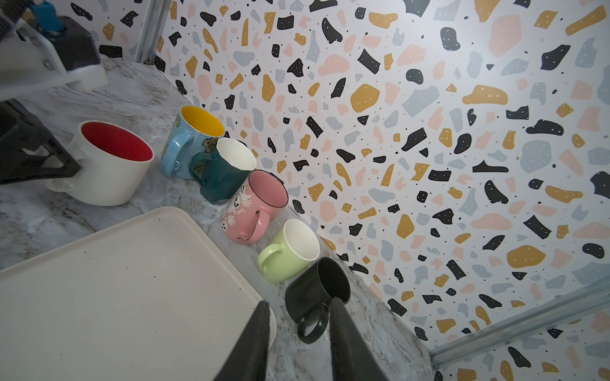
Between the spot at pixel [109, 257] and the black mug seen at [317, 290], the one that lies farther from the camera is the black mug seen at [317, 290].
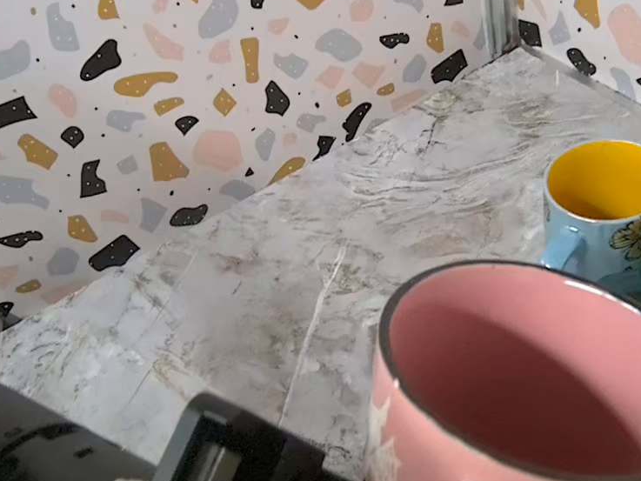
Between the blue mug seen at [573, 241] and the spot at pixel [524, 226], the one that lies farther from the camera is the spot at pixel [524, 226].
